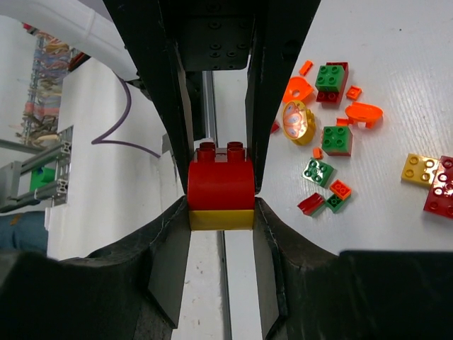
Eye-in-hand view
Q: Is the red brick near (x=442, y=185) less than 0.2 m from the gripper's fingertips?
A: No
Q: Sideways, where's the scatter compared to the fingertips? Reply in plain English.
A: I'd say 0.13 m to the right.
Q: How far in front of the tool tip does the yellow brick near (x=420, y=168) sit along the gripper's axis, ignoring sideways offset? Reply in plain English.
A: About 0.13 m, forward only.
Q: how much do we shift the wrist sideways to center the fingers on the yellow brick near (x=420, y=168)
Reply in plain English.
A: 0.23 m to the right to line up with the yellow brick near (x=420, y=168).
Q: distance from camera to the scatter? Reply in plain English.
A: Its depth is about 0.37 m.
